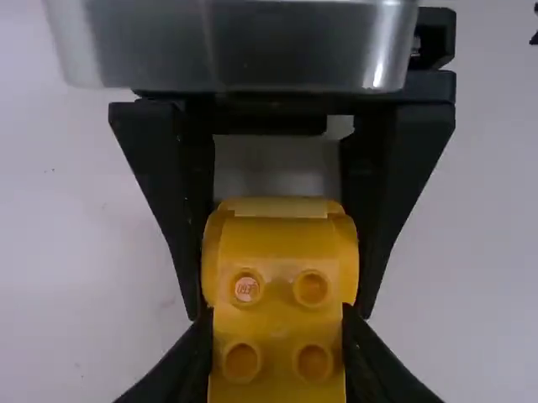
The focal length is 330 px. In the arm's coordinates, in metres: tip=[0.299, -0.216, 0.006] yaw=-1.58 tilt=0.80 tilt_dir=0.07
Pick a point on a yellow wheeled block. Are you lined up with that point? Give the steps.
Yellow wheeled block: at (281, 255)
Where the gripper would land, going straight down: (277, 323)
Error right in the picture ≈ 0.002 m
Error up in the picture ≈ 0.018 m
Picture right, in the arm's axes = (cos(yaw), sin(yaw)) = (cos(-1.58), sin(-1.58)) = (-0.009, -1.000)
Picture up, in the arm's axes = (-sin(yaw), cos(yaw)) = (1.000, -0.009)
Move = error right × picture right + error up × picture up = 0.002 × (-0.009, -1.000) + 0.018 × (1.000, -0.009) = (0.018, -0.002) m
Goal = tip + move = (0.299, -0.216) + (0.018, -0.002) = (0.317, -0.218) m
Distance to move = √(0.018² + (-0.002)²) = 0.018 m
Lined up (within 0.02 m)? 0.018 < 0.02, so yes
